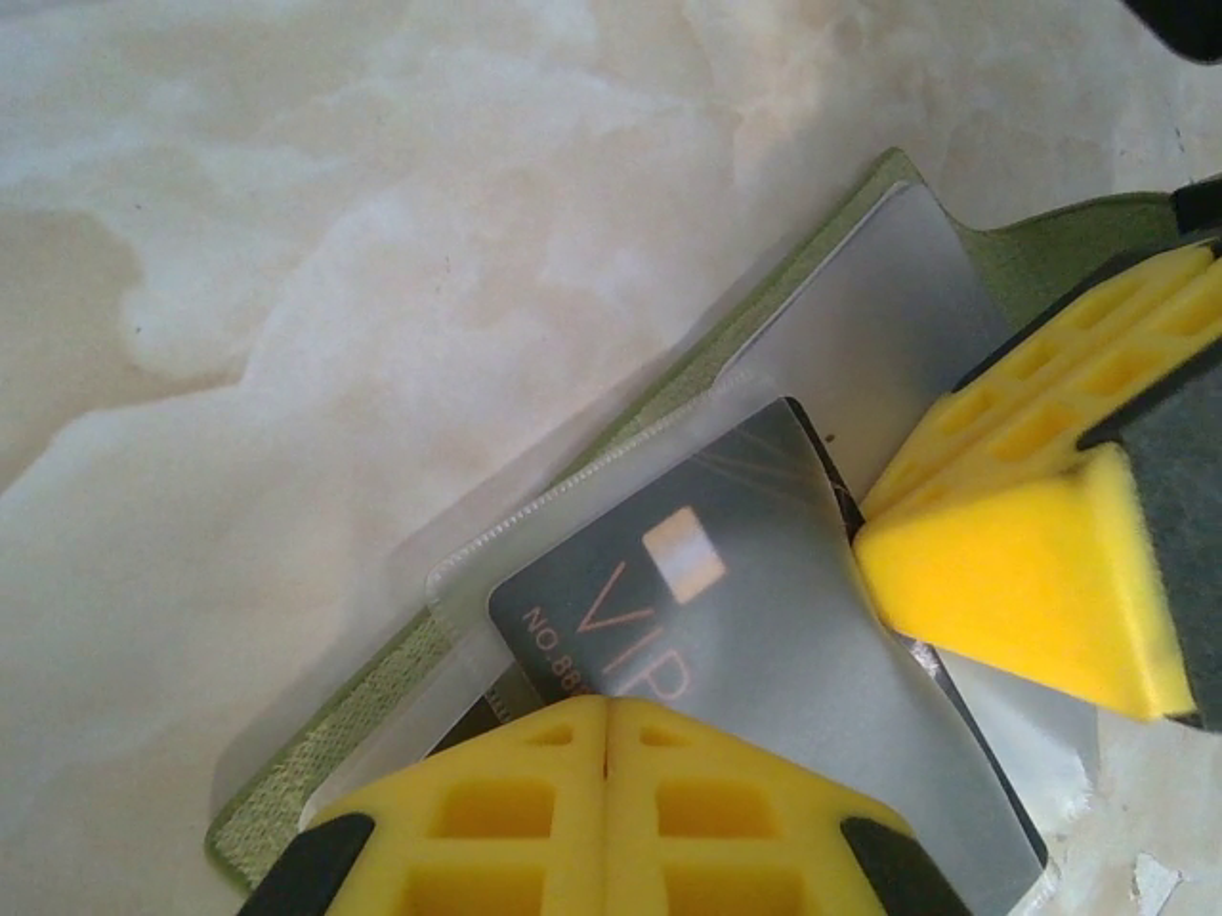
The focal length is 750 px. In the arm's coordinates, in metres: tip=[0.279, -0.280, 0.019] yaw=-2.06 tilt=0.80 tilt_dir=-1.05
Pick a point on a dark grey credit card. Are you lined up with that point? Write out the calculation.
Dark grey credit card: at (745, 621)
Going straight down, the gripper lands at: (576, 729)
Gap right in the picture ≈ 0.018 m
Gap up in the picture ≈ 0.014 m
Picture right, in the arm's axes = (cos(yaw), sin(yaw)) = (cos(-2.06), sin(-2.06)) = (-0.470, -0.883)
Picture up, in the arm's axes = (-sin(yaw), cos(yaw)) = (0.883, -0.470)
Move = gap right × picture right + gap up × picture up = 0.018 × (-0.470, -0.883) + 0.014 × (0.883, -0.470) = (0.004, -0.022) m
Goal = tip + move = (0.279, -0.280) + (0.004, -0.022) = (0.283, -0.302) m
Distance to move = √(0.004² + (-0.022)²) = 0.022 m
Lined up (within 0.02 m)? 0.022 ≥ 0.02, so no
